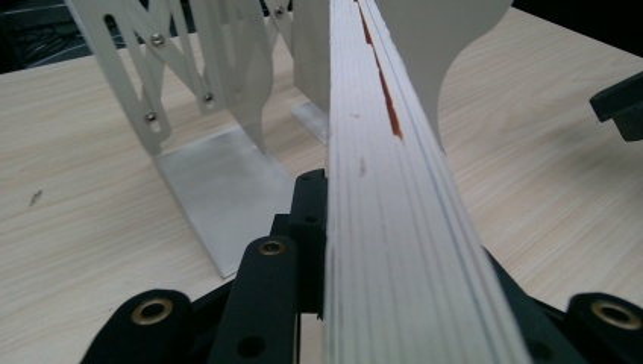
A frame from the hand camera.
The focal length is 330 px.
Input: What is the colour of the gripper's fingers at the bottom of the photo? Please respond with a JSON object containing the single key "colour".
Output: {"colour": "black"}
Input: Who's farther from the camera here, pixel 407,252 or pixel 472,219? Answer in a sentence.
Output: As for pixel 407,252 and pixel 472,219, the farther away is pixel 472,219.
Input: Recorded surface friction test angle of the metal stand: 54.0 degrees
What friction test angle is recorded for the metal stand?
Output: 54.0 degrees
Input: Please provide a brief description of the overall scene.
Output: A gripper is positioned around a long, pale object with fine lines along its length and a reddish-brown streak near its far end. Behind it, a light metal stand with crossed, riveted bars rests on a pale wood-grain surface. The background beyond the surface is dark.
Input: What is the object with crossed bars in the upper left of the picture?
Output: It is a light-coloured metal stand that resembles an expandable bookend.
Input: Range to pixel 129,273? No need to be exact. Answer in a sentence.
Output: The camera depth at pixel 129,273 is 21 cm.
Input: Compute the depth of the page block at 387,197 in camera coordinates. No need to be exact. Answer in a sentence.
Output: From the viewpoint of this photo, the page block at 387,197 is 7 cm away.
Input: pixel 633,197 further from lens than pixel 28,316
Return a boolean.
Output: True
